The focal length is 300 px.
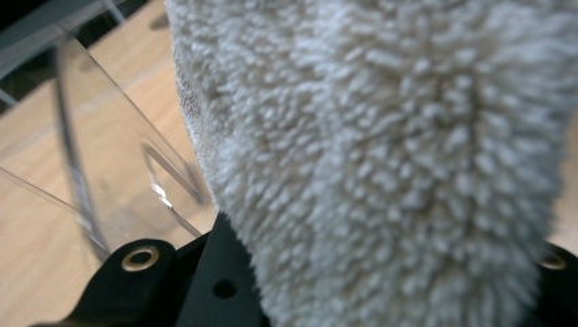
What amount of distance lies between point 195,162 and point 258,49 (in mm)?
197

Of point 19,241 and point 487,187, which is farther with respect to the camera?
point 19,241

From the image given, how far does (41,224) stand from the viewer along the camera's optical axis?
0.811 ft

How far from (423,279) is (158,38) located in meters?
0.43

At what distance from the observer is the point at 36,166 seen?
0.29 meters

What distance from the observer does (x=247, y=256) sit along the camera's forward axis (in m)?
0.07

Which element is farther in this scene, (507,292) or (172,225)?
(172,225)

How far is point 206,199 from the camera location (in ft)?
0.72

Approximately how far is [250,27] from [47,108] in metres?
0.41

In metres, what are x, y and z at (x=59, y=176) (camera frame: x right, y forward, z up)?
(-0.217, 0.277, -0.012)

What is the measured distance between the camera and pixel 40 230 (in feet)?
0.80

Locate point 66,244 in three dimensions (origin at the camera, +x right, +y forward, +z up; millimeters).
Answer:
(-174, 228, -63)

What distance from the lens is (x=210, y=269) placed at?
0.07m

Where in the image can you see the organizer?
(102, 177)

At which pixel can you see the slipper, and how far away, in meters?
[381, 157], 0.053 meters

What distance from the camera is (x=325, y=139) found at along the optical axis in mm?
56

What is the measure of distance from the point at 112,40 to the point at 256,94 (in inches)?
18.50

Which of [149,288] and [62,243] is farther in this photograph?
[62,243]

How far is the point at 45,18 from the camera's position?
1.59 m
